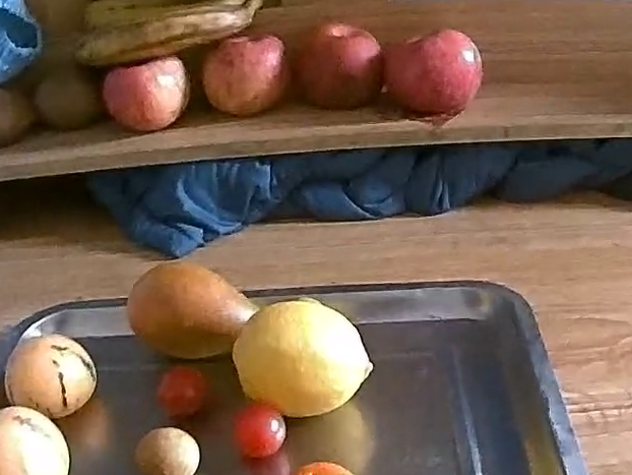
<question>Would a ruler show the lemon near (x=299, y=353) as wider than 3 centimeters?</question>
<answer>yep</answer>
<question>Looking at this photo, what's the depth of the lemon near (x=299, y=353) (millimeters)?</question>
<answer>around 346 millimeters</answer>
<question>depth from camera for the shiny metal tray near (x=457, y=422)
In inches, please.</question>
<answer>around 13.7 inches</answer>
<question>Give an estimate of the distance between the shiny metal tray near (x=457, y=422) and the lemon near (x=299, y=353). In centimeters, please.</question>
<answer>around 8.2 centimeters</answer>
